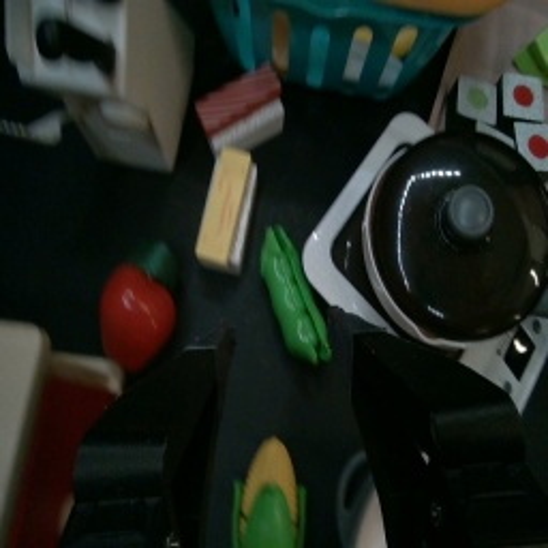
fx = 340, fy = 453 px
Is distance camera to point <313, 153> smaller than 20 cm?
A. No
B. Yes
A
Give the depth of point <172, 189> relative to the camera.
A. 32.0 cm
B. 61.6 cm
A
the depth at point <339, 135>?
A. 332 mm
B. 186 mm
A
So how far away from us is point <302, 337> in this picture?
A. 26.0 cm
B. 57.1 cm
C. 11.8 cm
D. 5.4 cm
A
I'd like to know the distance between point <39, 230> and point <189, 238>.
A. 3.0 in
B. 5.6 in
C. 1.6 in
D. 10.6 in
B
